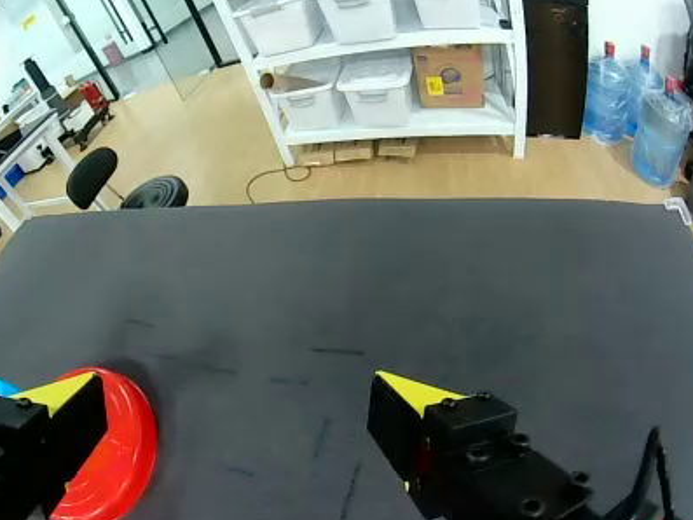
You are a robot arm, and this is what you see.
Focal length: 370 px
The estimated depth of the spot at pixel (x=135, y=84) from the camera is 3.38 m.
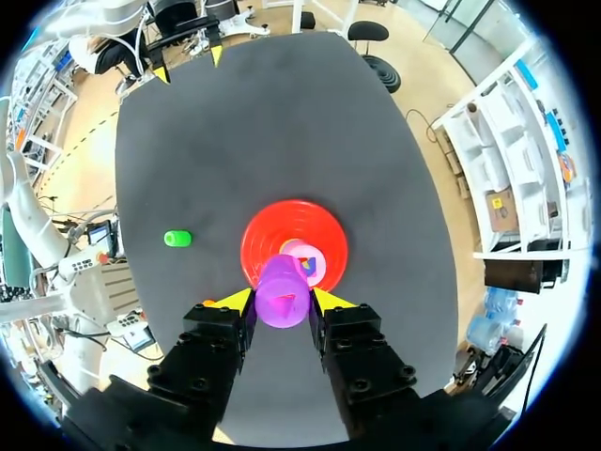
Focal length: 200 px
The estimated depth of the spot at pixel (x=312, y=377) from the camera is 0.29 m.
